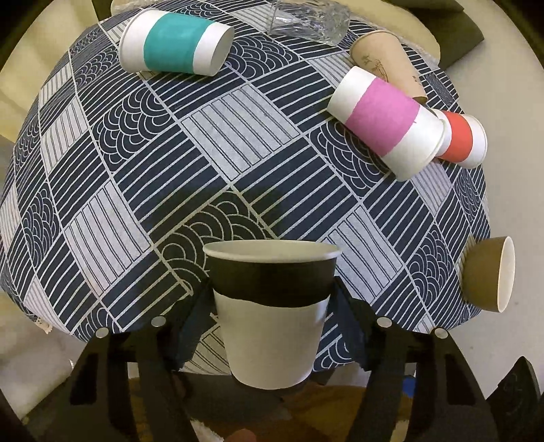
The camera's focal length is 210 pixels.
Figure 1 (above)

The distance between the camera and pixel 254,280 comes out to 8.3 centimetres.
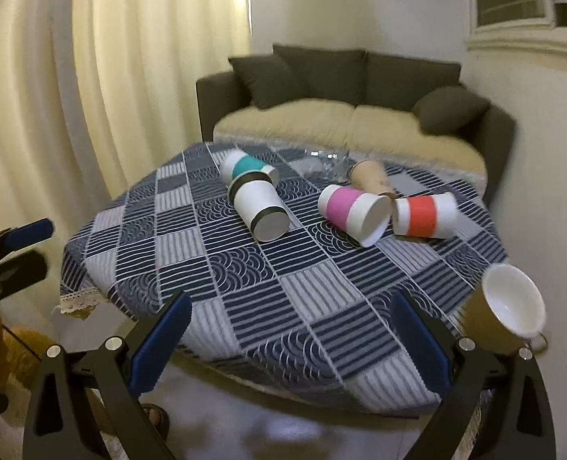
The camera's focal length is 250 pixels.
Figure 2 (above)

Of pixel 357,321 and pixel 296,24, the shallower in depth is pixel 357,321.
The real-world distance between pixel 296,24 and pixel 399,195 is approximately 138.0 centimetres.
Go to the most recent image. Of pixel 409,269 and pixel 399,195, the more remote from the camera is pixel 399,195.
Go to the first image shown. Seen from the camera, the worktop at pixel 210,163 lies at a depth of 15.1 centimetres.
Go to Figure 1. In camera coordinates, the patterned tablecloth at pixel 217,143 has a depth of 15.3 centimetres.
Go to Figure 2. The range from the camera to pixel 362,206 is 30.1 centimetres.
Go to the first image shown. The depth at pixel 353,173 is 17.0 centimetres.
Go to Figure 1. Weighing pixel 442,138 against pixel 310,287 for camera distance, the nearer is pixel 310,287.
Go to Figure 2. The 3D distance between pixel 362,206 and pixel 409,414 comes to 26.9 centimetres.
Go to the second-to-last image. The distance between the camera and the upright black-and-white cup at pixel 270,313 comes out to 8.5 centimetres.
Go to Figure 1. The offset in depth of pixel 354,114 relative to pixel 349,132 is -3.6 centimetres.
